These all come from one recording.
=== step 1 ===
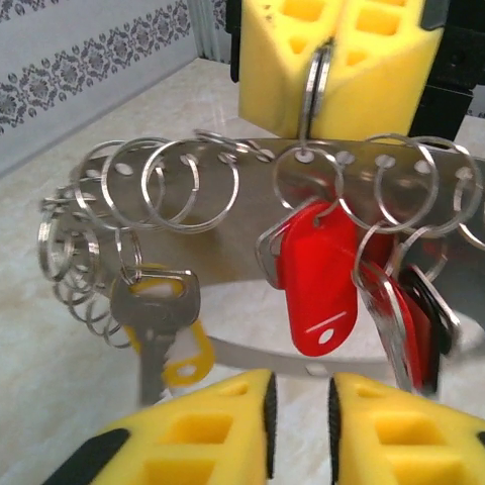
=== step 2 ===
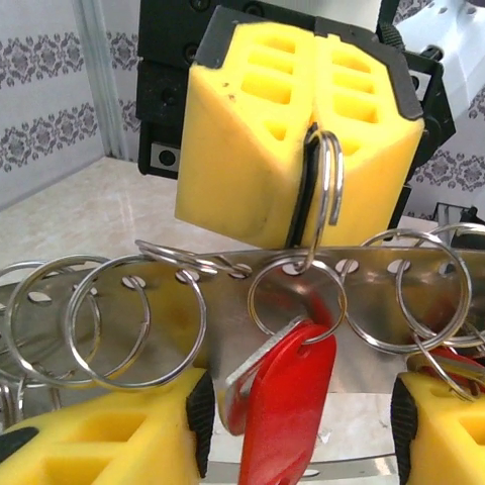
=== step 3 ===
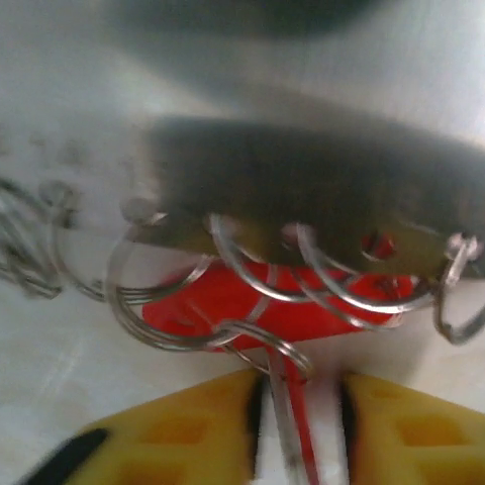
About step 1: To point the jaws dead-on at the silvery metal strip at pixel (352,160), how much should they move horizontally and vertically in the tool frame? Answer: I'd say 1.1 centimeters to the right and 4.9 centimeters up.
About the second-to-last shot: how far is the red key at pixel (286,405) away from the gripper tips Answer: The red key at pixel (286,405) is 1.4 centimeters away.
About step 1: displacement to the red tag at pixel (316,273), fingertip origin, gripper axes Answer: Shift 0.4 centimeters to the right, 1.8 centimeters up and 2.4 centimeters forward.
